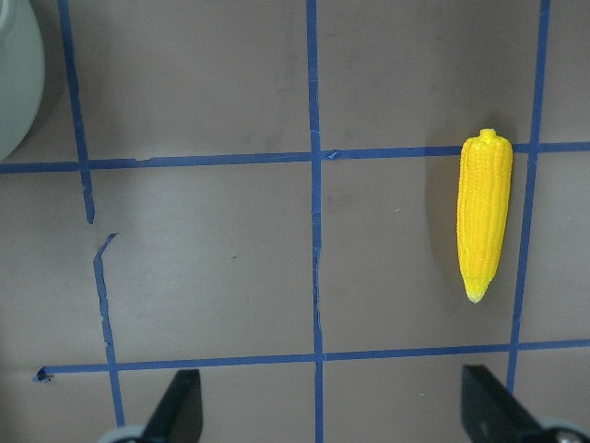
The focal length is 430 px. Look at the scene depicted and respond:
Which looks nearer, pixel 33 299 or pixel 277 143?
pixel 277 143

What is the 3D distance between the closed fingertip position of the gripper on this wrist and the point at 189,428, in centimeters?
5.4

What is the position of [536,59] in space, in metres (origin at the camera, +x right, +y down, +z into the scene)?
(0.249, -0.170, 0.442)

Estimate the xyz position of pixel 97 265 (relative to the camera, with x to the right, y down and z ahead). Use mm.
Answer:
(-222, 47, 477)

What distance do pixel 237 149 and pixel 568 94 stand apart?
0.356m

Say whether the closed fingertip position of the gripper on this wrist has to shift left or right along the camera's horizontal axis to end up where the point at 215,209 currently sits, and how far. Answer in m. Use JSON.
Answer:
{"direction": "left", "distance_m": 0.101}

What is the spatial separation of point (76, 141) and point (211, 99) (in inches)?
5.81

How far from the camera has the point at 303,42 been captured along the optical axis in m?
0.430

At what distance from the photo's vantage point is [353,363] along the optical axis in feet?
1.703

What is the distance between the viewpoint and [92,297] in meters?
0.486

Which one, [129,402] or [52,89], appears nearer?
[52,89]

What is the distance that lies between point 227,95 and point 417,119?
20.0cm

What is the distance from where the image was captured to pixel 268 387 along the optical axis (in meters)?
0.522

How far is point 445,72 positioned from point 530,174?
0.149 m

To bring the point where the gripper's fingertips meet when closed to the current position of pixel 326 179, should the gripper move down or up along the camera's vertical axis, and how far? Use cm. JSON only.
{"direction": "up", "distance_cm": 10.5}

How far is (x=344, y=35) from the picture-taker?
16.92 inches

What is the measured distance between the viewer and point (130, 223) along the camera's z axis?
1.534 feet

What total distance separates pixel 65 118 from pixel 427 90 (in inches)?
14.74

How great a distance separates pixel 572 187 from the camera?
47.7cm

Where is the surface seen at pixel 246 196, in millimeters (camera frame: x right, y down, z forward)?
(-54, -29, 465)

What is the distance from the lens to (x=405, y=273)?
49.4cm

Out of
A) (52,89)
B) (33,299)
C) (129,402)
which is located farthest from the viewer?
(129,402)

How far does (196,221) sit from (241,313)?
119 millimetres

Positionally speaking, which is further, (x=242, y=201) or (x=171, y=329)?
(x=171, y=329)

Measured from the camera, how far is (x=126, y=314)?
0.493m

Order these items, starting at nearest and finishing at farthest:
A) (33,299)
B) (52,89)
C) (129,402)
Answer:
1. (52,89)
2. (33,299)
3. (129,402)

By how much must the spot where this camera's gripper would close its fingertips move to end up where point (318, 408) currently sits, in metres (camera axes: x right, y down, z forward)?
(0.016, 0.173, 0.371)
